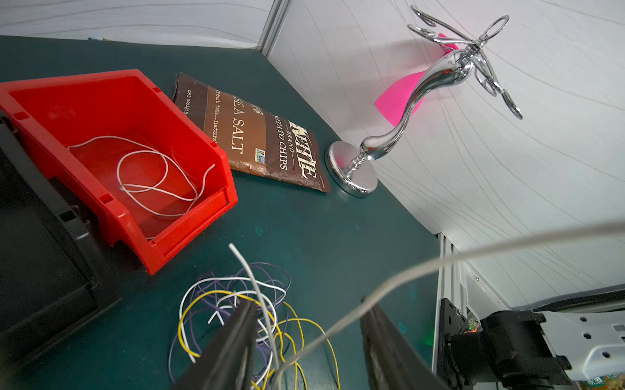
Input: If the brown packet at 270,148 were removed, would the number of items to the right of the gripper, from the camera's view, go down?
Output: no
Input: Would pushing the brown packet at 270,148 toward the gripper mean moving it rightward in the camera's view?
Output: yes
